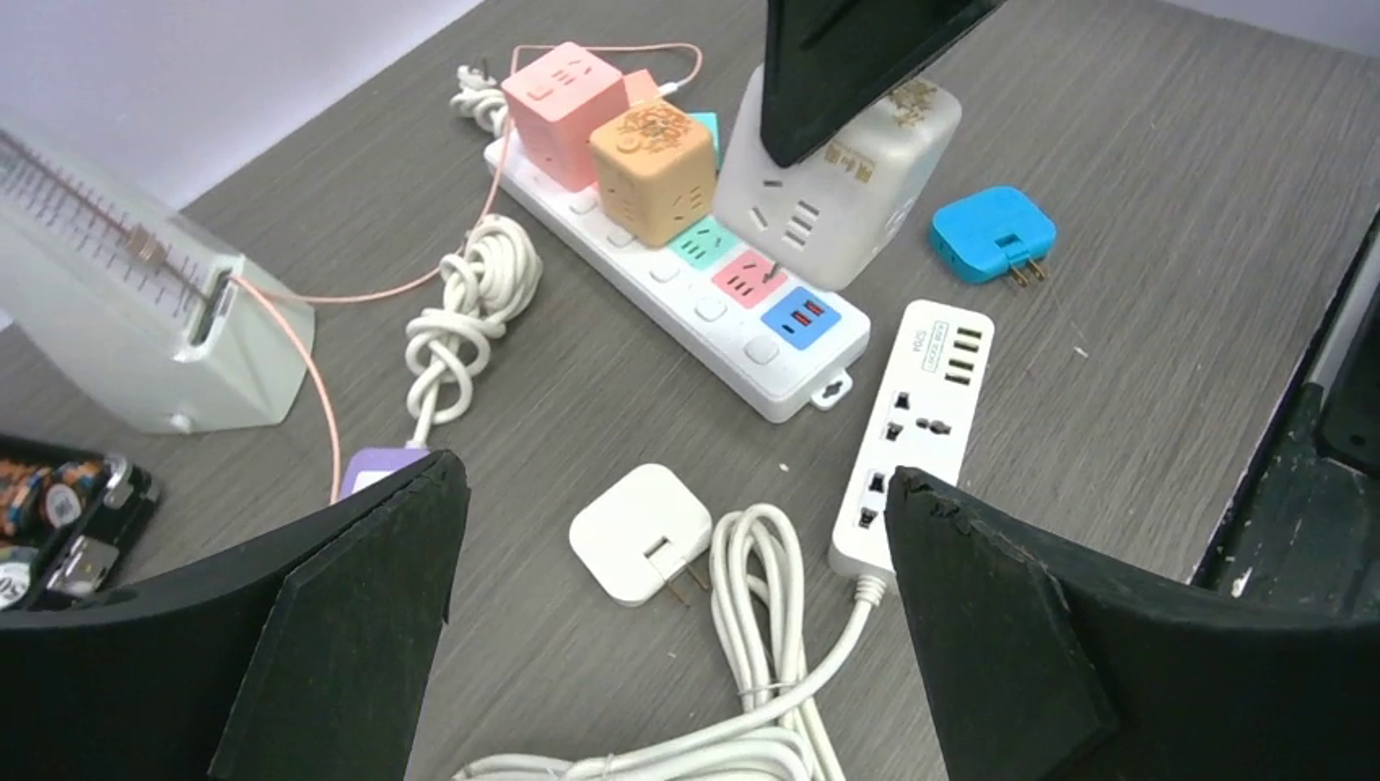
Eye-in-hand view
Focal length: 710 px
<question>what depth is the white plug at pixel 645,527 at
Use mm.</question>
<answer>Around 359mm.</answer>
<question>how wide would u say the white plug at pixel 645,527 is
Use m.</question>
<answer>Somewhere near 0.065m.</answer>
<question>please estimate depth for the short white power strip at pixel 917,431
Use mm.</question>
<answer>Estimated at 355mm.</answer>
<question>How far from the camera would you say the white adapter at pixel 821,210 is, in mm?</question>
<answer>About 225mm from the camera.</answer>
